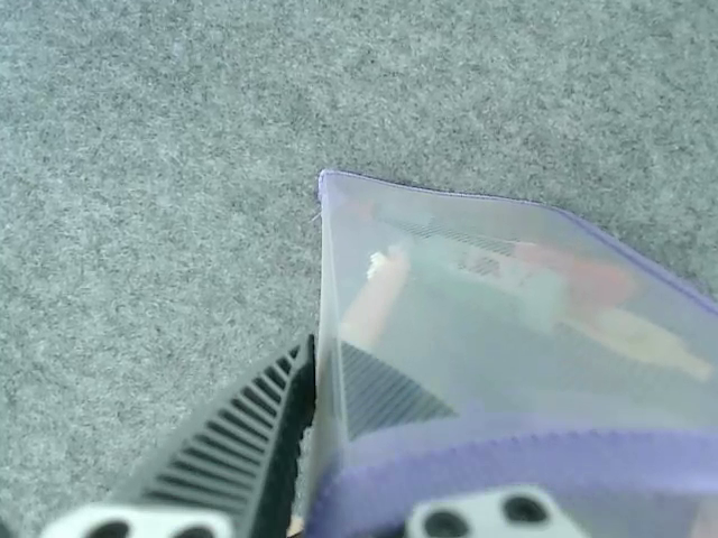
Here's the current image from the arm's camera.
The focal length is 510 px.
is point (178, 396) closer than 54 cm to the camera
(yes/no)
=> Yes.
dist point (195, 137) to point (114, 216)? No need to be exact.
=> 6 cm.
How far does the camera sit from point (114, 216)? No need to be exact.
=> 26 cm.
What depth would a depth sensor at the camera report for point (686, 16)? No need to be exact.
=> 29 cm.
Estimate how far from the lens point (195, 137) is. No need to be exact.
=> 26 cm.
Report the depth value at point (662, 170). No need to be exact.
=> 28 cm.
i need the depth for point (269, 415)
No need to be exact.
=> 10 cm.
